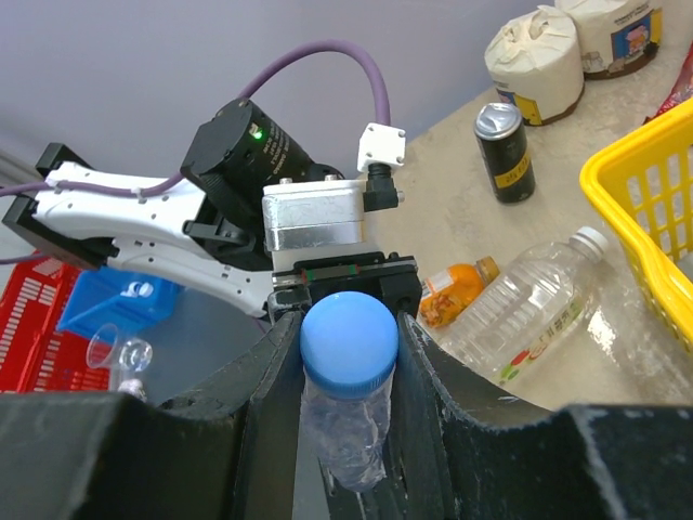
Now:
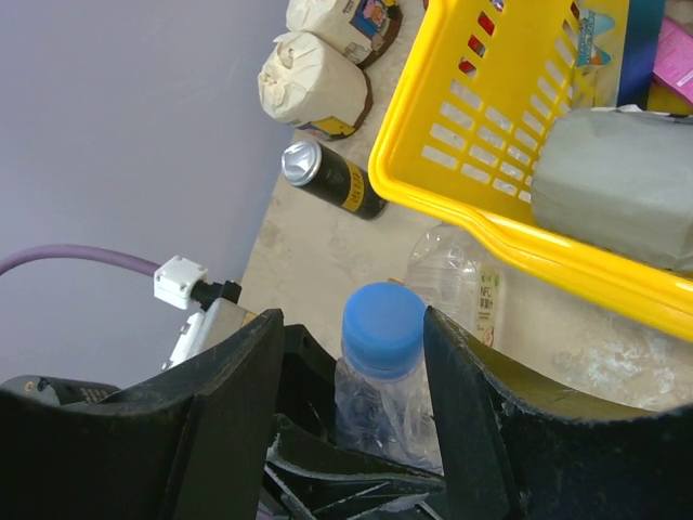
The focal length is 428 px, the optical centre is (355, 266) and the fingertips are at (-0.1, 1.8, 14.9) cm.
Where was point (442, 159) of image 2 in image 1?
[634, 194]
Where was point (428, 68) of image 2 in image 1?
[682, 125]
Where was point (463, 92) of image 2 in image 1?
[691, 159]
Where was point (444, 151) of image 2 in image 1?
[641, 190]
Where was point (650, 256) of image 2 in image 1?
out of view
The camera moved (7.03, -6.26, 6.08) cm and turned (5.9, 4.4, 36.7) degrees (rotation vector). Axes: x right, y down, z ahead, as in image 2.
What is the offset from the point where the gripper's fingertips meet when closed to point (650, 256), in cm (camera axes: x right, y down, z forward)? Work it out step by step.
In image 1: out of view, so can't triangulate
Estimated depth ≈ 30.4 cm
Right of the camera ≈ 21.3 cm
Down from the camera ≈ -0.8 cm
Offset = (right, down, depth) - fingertips = (21.3, -0.8, 30.4) - (-0.1, 1.8, 14.9) = (21.4, -2.6, 15.5) cm
Between the fingers? no
